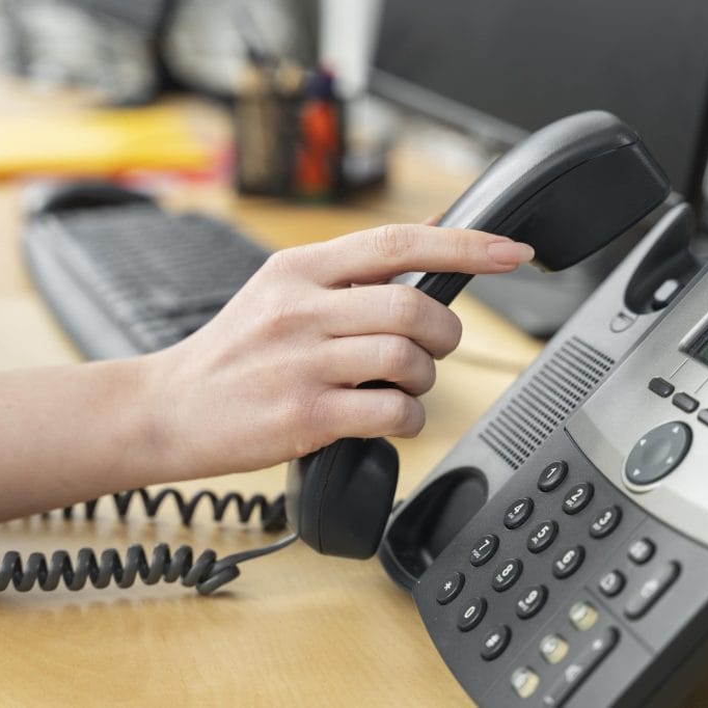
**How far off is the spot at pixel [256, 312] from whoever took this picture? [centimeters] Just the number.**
80.5

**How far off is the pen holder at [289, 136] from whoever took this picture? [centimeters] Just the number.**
152.8

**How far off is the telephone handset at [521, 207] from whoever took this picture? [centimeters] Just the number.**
78.5

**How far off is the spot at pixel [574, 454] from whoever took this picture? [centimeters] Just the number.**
75.4

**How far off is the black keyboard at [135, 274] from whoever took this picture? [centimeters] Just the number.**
113.7

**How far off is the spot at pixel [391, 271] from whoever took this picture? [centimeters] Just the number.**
78.3

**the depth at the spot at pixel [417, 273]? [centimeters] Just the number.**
78.5

